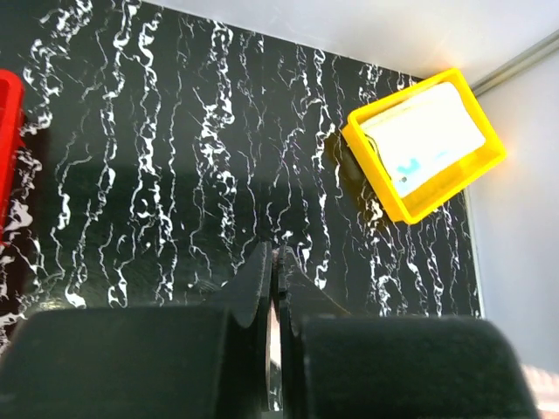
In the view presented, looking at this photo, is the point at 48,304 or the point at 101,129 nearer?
the point at 48,304

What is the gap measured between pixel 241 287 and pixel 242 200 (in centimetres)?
50.6

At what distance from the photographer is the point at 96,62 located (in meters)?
0.56

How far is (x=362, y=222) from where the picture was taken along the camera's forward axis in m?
0.68

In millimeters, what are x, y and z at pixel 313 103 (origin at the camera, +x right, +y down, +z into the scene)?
(67, -225, 701)

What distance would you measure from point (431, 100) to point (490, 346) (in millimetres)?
849

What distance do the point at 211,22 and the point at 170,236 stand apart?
0.42 meters

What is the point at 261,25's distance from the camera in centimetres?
67.4

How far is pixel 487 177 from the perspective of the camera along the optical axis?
32.98 inches

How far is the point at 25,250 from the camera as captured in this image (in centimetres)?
46.4

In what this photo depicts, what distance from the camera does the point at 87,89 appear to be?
0.54 metres

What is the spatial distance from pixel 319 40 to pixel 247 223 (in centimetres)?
42.7

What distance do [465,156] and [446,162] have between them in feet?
0.34

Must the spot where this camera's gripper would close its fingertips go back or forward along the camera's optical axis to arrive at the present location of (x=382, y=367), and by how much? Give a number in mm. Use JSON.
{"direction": "back", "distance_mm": 108}

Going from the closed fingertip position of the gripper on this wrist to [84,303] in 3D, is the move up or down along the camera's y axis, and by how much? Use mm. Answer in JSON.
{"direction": "down", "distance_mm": 109}

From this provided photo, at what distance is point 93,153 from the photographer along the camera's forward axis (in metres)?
0.52

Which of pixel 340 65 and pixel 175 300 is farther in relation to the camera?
pixel 340 65

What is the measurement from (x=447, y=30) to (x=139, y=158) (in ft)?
2.15

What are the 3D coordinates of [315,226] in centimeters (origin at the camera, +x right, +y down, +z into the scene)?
(6.5, 2.6, 64.0)

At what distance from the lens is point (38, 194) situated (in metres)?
0.48

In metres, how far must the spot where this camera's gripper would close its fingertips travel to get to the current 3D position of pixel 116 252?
0.43

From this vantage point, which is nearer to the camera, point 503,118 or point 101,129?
point 101,129

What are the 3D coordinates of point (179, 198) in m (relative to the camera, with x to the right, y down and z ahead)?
(-0.166, -0.023, 0.557)

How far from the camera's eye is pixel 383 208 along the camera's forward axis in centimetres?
70.8

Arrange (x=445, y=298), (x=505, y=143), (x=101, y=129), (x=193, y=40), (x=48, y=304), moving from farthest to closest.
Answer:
(x=505, y=143) → (x=445, y=298) → (x=193, y=40) → (x=101, y=129) → (x=48, y=304)

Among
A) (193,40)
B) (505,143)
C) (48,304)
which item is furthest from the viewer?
(505,143)

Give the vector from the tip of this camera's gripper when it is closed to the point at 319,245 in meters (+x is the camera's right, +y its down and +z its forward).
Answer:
(0.073, 0.042, 0.484)
